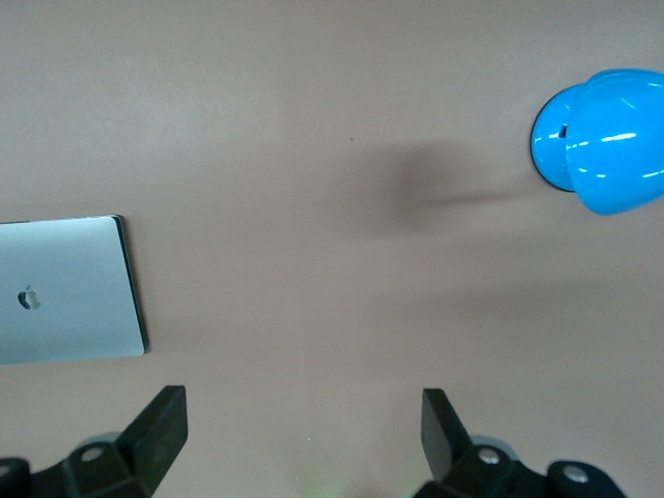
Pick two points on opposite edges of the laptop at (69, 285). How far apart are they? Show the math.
Real size ≈ 21.1 cm
Edge pixels: (65, 219), (74, 359)
Apparent size = √((74 - 65)² + (359 - 219)²) = 140 px
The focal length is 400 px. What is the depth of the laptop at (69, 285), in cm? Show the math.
Depth = focal length × real size / apparent size = 400 × 21.1 / 140 = 60.3 cm
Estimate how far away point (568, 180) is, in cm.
54.2
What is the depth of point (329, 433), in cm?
63.5
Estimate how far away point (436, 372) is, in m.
0.61
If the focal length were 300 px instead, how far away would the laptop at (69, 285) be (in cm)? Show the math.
Depth = focal length × real size / apparent size = 300 × 21.1 / 140 = 45.2 cm
